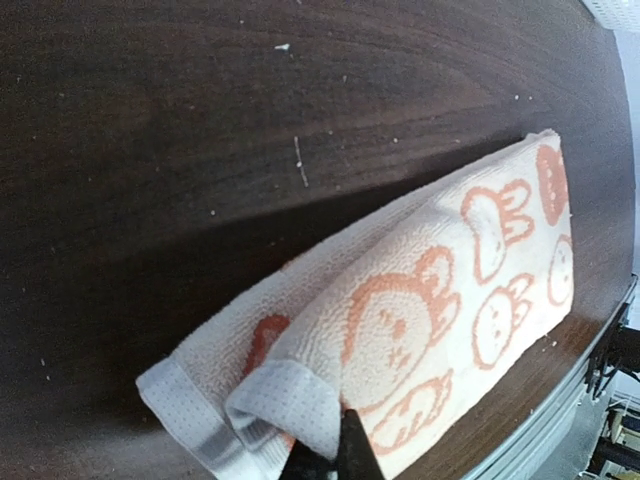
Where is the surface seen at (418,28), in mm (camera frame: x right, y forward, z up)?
(44, 136, 108)

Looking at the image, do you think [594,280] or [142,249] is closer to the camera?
[142,249]

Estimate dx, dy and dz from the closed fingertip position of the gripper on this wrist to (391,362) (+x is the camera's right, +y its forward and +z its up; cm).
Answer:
(1.9, 1.1, 1.7)

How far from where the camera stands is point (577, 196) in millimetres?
247

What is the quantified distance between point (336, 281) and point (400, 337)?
0.029 m

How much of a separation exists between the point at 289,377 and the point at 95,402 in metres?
0.074

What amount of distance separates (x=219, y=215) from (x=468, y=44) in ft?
0.534

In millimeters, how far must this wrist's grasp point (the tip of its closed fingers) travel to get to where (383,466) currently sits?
59

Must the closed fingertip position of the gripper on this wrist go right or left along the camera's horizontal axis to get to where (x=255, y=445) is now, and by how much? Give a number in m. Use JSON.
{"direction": "left", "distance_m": 0.023}

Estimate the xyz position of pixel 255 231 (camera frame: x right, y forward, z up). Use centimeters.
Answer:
(-2.5, 11.2, 0.6)

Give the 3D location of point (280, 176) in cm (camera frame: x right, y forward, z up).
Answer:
(-1.7, 11.4, 2.5)

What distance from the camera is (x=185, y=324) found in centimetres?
10.3

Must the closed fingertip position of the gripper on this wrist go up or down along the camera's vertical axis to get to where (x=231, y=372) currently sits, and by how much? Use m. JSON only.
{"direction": "up", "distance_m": 0.019}

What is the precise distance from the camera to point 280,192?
0.114 m

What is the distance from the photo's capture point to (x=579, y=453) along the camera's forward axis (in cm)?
45.4

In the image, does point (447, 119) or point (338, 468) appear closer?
point (338, 468)

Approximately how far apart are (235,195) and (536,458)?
42.4 cm

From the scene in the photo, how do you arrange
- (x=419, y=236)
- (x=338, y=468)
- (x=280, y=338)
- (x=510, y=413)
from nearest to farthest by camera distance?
1. (x=338, y=468)
2. (x=280, y=338)
3. (x=419, y=236)
4. (x=510, y=413)

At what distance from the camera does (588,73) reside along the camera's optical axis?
25.9 cm

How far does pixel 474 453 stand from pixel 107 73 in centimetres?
30.9

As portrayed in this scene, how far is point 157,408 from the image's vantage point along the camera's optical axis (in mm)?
78

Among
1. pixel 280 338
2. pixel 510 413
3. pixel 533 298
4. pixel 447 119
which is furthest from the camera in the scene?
pixel 510 413

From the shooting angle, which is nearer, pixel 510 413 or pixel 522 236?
pixel 522 236

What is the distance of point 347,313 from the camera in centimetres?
9.2

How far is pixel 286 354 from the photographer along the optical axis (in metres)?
0.084

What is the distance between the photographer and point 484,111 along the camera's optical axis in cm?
16.5

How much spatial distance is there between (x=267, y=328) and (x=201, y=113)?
0.071 meters
